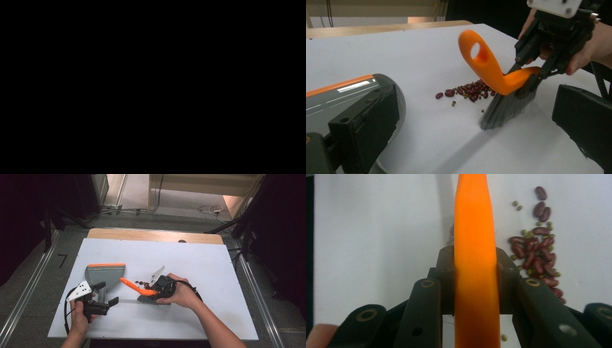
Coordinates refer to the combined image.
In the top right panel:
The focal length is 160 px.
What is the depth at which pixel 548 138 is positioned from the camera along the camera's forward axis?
234 mm

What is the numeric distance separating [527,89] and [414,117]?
0.16 meters

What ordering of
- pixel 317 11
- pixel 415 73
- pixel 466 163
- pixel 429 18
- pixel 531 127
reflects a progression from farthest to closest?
pixel 429 18 → pixel 317 11 → pixel 415 73 → pixel 531 127 → pixel 466 163

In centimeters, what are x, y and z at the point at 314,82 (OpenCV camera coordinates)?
(-19.8, -0.6, 21.3)

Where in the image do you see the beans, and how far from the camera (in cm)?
(468, 91), 27.4 cm

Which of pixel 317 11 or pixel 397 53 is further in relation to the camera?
pixel 317 11

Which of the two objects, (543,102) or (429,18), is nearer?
(543,102)

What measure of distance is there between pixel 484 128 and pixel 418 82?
0.434ft

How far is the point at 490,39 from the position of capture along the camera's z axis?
55.2 cm

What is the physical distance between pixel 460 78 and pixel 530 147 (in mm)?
167

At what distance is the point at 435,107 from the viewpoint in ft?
0.76

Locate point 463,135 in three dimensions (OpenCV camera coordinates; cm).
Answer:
(0.7, 6.3, 20.3)

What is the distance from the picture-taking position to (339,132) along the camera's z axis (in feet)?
0.19

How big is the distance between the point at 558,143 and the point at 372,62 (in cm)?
33.5

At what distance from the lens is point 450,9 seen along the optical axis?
5.054 feet

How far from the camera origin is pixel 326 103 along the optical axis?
7.47 inches

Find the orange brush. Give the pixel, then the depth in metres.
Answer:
[494, 77], 0.168 metres

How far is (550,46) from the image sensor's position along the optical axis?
227 millimetres

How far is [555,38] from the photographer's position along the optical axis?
204 mm
